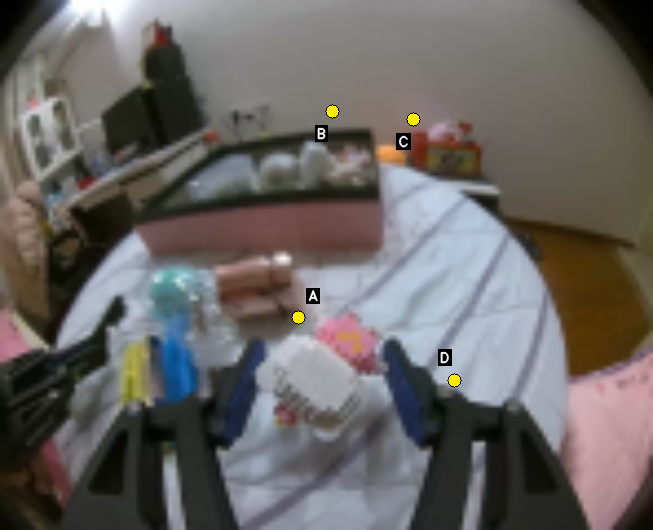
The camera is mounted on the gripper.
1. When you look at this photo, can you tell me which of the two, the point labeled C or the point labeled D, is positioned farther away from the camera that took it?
the point labeled C
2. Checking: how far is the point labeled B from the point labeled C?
416 millimeters
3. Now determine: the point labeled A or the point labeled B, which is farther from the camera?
the point labeled B
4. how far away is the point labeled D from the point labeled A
109 millimeters
